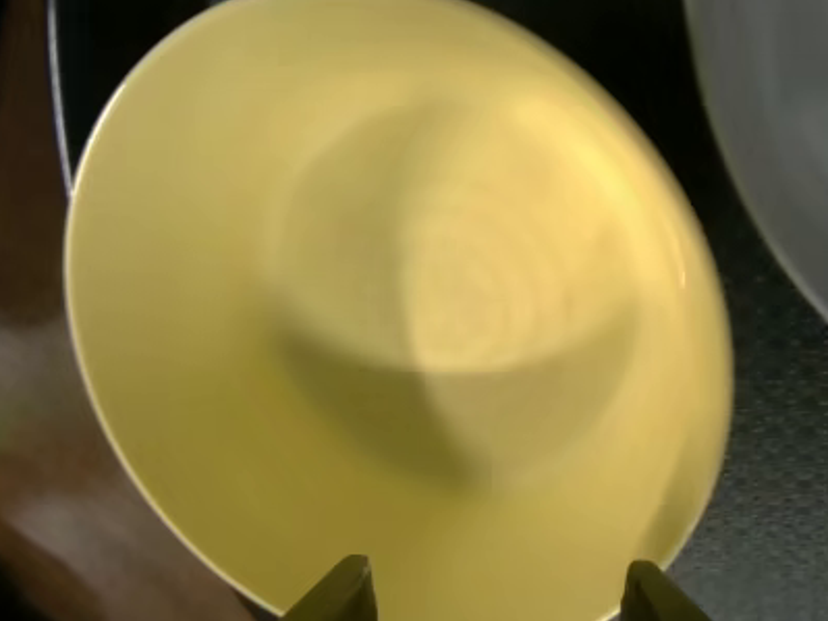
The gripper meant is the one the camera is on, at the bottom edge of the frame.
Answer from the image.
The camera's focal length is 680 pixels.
L/R offset from the gripper to the yellow bowl at (397, 304) (cm): 2.1 to the left
the yellow bowl at (397, 304) offset from fingertips along pointing direction (cm): 7.5
